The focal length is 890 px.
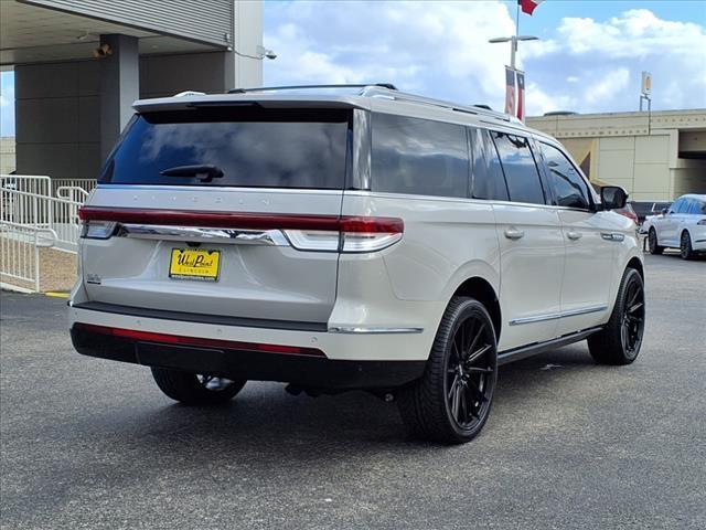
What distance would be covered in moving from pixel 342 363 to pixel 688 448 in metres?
2.25

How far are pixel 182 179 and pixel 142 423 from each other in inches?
69.4

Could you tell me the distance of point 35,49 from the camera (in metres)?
23.0

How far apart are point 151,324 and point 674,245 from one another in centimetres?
2106

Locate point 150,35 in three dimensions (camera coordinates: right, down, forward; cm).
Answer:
(-463, -524, 2030)

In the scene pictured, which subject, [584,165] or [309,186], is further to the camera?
[584,165]

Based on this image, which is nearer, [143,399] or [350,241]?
[350,241]

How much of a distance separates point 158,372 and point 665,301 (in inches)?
353

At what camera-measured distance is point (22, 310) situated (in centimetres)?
1057

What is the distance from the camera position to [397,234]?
4500mm

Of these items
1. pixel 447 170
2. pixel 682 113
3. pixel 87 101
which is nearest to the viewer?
pixel 447 170

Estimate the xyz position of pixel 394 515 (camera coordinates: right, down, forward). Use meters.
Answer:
(0.19, 1.14, 4.06)

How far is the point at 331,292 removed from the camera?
14.3 ft

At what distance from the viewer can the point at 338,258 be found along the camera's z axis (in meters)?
4.33

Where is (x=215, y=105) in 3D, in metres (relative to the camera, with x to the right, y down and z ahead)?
(-0.75, -0.87, 4.85)

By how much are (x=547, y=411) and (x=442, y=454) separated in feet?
4.42

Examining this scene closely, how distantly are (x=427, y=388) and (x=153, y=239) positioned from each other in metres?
1.67

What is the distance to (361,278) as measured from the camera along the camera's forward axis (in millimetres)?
4336

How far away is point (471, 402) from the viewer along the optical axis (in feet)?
17.4

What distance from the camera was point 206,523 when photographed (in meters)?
3.96

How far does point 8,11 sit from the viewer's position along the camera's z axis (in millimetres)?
17672

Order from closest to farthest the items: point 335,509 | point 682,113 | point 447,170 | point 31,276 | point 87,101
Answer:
point 335,509, point 447,170, point 31,276, point 87,101, point 682,113

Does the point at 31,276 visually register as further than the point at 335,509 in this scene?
Yes
